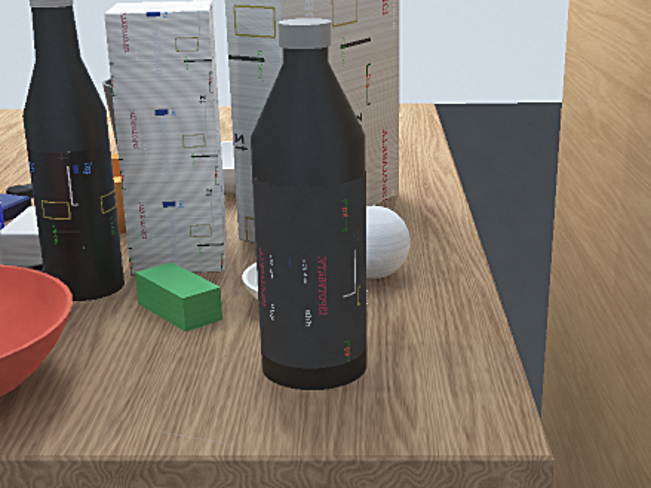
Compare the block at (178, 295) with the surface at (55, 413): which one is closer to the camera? the surface at (55, 413)
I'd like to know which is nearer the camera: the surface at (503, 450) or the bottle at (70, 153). the surface at (503, 450)
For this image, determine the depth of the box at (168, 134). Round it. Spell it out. thirty inches
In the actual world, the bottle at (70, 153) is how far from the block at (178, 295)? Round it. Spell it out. five inches
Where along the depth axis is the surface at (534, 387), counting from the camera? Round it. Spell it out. eighty-eight inches
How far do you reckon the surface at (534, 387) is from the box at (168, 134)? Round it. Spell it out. sixty-five inches
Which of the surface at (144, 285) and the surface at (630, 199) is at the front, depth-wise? the surface at (144, 285)
